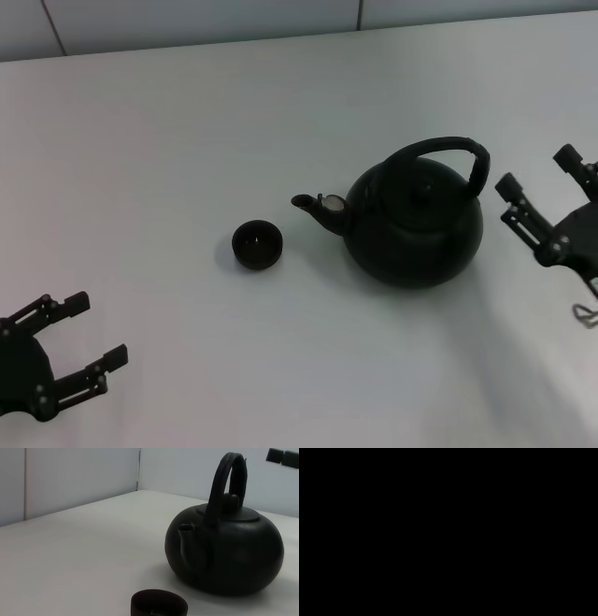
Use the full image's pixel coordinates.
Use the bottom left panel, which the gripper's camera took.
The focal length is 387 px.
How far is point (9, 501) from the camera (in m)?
0.630
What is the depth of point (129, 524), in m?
0.687
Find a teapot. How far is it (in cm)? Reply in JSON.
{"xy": [225, 549], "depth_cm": 40.6}
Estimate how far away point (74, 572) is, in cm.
47.2
